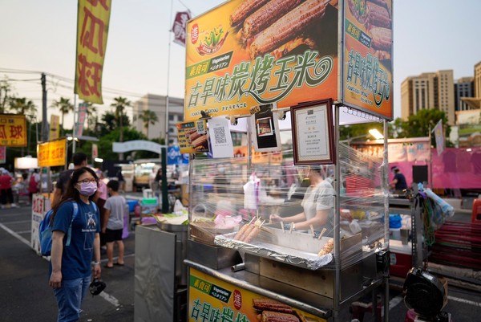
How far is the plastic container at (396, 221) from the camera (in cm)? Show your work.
Edges: (395, 213), (395, 229)
Actual size ≈ 28.4 cm
Size in pixels = 229 - 213 = 16 px
Focal length ≈ 310 px
Depth = focal length * actual size / size in pixels = 310 * 28.4 / 16 = 550.2 cm
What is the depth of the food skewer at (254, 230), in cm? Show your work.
Edges: (261, 221), (247, 242)
Actual size ≈ 23.4 cm
Size in pixels = sqrt((261 - 247)^2 + (242 - 221)^2) = 25 px
Depth = focal length * actual size / size in pixels = 310 * 23.4 / 25 = 290.2 cm
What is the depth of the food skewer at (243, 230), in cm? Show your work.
Edges: (255, 217), (237, 240)
Actual size ≈ 28.5 cm
Size in pixels = sqrt((255 - 237)^2 + (240 - 217)^2) = 29 px
Depth = focal length * actual size / size in pixels = 310 * 28.5 / 29 = 304.7 cm
